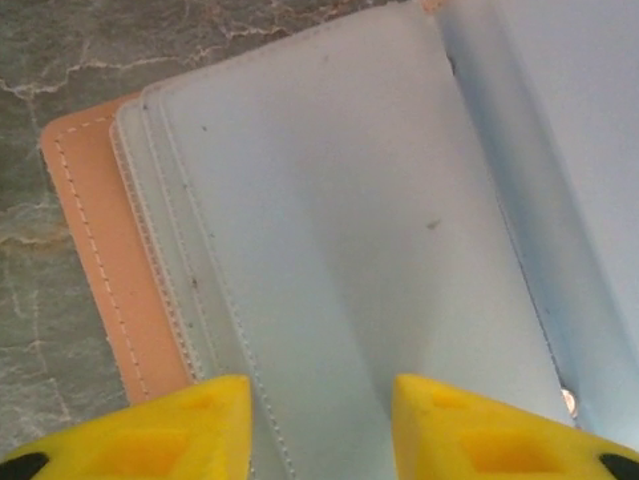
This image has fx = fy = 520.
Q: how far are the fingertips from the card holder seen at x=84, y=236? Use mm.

~57 mm

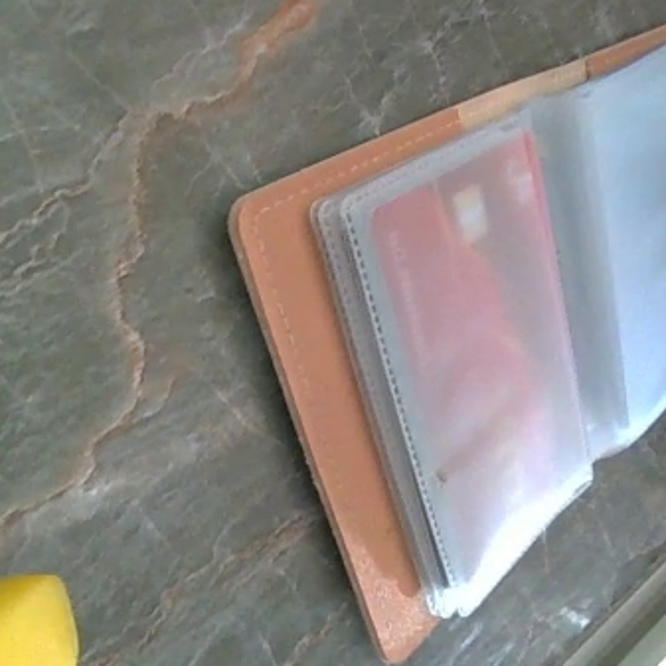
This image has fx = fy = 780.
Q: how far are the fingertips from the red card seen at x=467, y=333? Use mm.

~73 mm

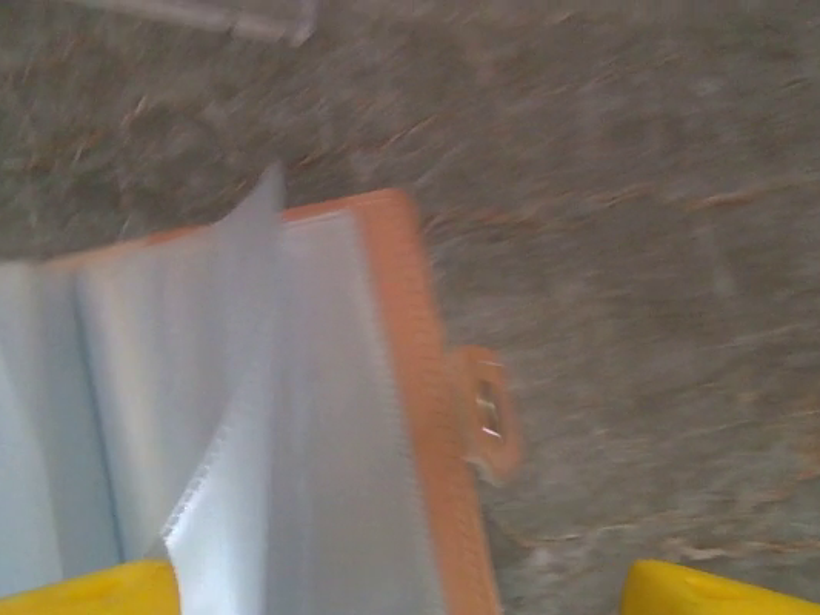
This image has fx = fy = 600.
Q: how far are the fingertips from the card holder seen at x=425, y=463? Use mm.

~47 mm

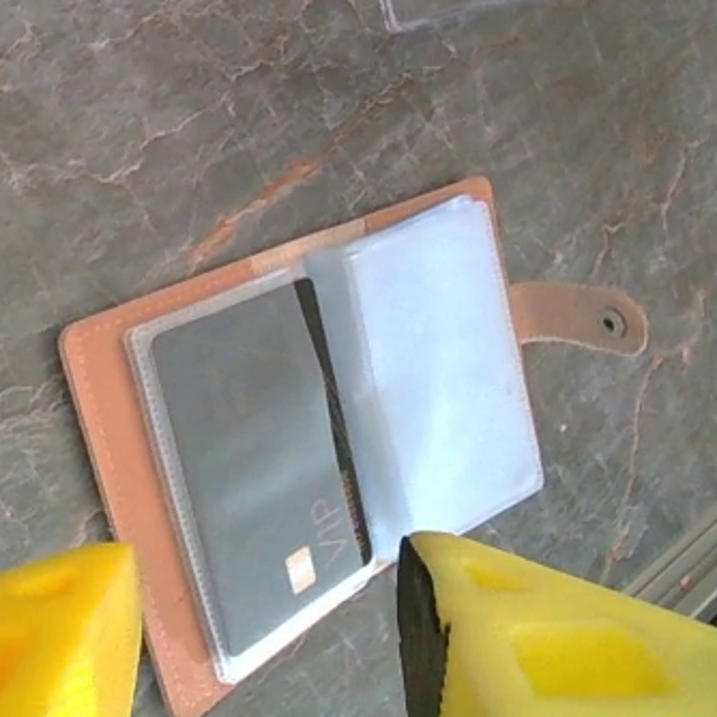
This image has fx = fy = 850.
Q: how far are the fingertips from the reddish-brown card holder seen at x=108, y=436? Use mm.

~111 mm

